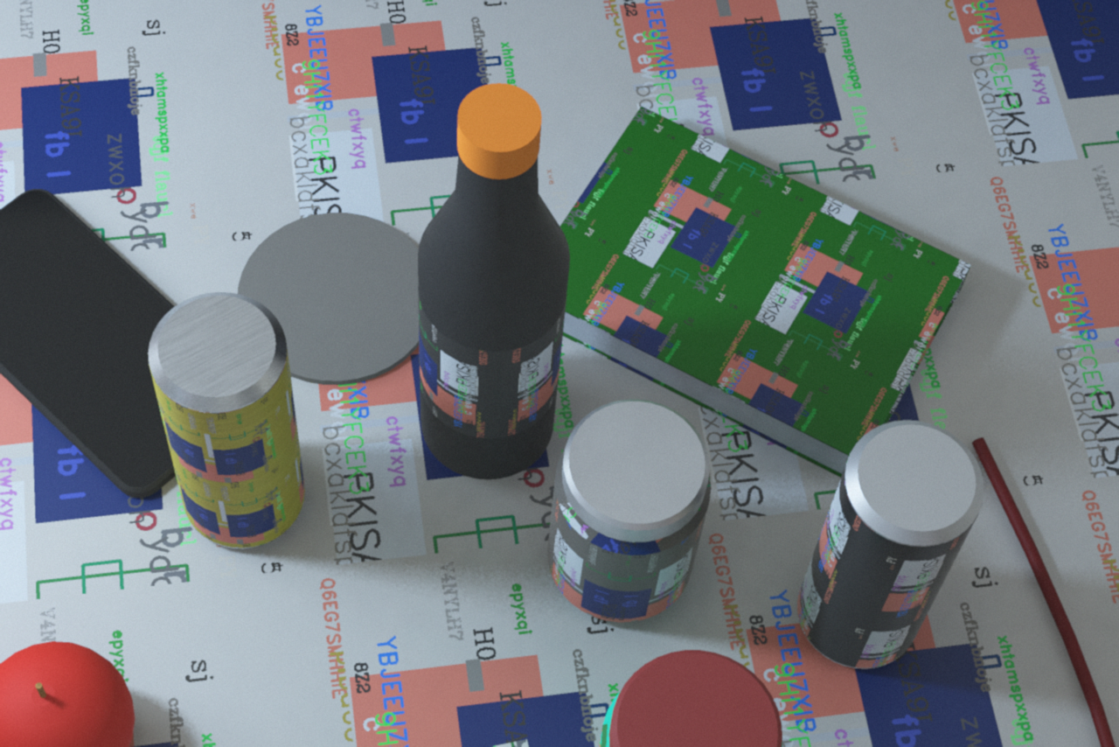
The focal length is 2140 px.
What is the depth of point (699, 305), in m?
0.97
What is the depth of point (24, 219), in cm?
99.3
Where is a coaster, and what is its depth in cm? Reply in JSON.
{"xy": [338, 295], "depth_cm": 98.7}
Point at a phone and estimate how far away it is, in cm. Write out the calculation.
Position in the image: (82, 339)
Edge pixels: (30, 401), (147, 281)
Size in the image = sqrt((147 - 30)^2 + (401 - 281)^2) = 168 px
Physical size ≈ 7.8 cm
Depth = focal length * physical size / size in the image = 2140 * 7.8 / 168 = 99.4 cm
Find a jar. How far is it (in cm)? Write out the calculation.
Position in the image: (628, 510)
Edge pixels: (553, 501), (704, 520)
Size in the image = sqrt((704 - 553)^2 + (520 - 501)^2) = 152 px
Physical size ≈ 6.1 cm
Depth = focal length * physical size / size in the image = 2140 * 6.1 / 152 = 85.9 cm
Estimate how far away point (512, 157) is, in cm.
75.9
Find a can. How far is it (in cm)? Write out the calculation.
Position in the image: (229, 417)
Edge pixels: (166, 435), (294, 404)
Size in the image = sqrt((294 - 166)^2 + (435 - 404)^2) = 132 px
Physical size ≈ 5.2 cm
Depth = focal length * physical size / size in the image = 2140 * 5.2 / 132 = 84.3 cm
